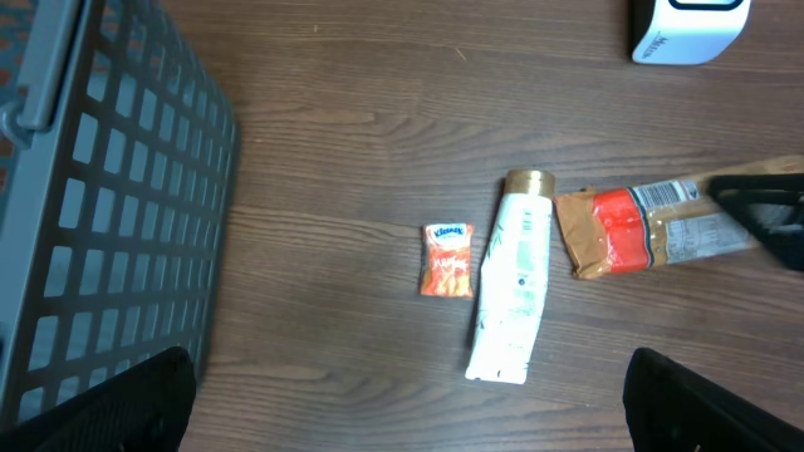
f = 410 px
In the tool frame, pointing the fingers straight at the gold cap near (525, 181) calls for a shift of 12.3 cm to the right and 6.7 cm down.
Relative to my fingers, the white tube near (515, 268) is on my right.
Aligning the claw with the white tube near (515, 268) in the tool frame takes 10.9 cm to the right and 13.8 cm down.
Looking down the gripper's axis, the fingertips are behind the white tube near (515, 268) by 26.9 cm.
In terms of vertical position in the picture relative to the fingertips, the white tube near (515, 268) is further up.
